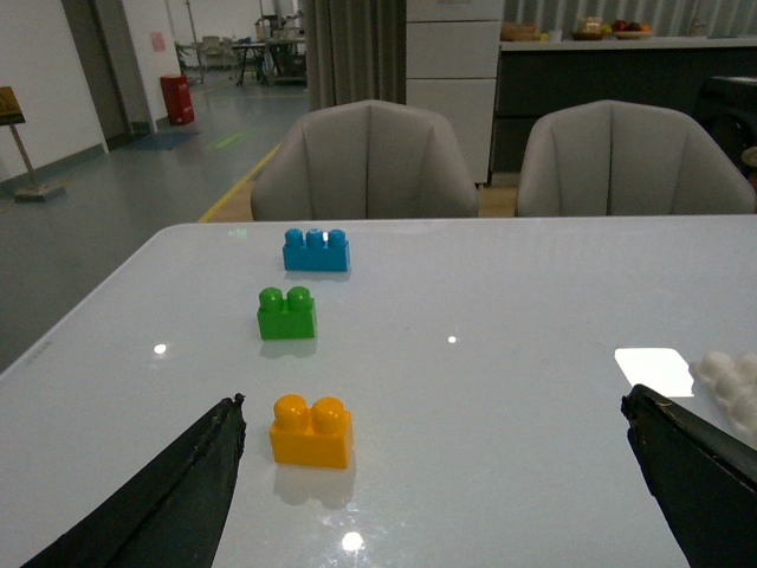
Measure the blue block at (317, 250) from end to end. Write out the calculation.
True size ≈ 9.6 cm
Opposite edges: (283, 249), (348, 251)
Size in the image = √((348 − 283)² + (251 − 249)²) = 65 px
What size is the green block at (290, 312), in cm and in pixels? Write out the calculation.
True size ≈ 6.4 cm
Opposite edges: (258, 314), (314, 312)
Size in the image = √((314 − 258)² + (314 − 312)²) = 56 px
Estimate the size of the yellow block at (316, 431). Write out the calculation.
True size ≈ 6.5 cm
Opposite edges: (271, 427), (351, 434)
Size in the image = √((351 − 271)² + (434 − 427)²) = 80 px
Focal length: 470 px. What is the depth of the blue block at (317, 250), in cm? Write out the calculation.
Distance = focal length × true size / size in the image = 470 × 9.6 / 65 = 69.4 cm
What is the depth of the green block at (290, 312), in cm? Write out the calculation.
Distance = focal length × true size / size in the image = 470 × 6.4 / 56 = 53.7 cm
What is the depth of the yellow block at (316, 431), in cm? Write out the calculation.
Distance = focal length × true size / size in the image = 470 × 6.5 / 80 = 38.2 cm
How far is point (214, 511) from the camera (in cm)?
8.7
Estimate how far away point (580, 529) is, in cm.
34.5
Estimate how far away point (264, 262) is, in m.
0.741
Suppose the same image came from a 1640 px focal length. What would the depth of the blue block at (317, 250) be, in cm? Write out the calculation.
Distance = focal length × true size / size in the image = 1640 × 9.6 / 65 = 242.2 cm
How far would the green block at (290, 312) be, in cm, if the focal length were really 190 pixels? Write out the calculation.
Distance = focal length × true size / size in the image = 190 × 6.4 / 56 = 21.7 cm
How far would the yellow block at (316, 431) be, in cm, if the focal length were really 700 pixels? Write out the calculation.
Distance = focal length × true size / size in the image = 700 × 6.5 / 80 = 56.9 cm
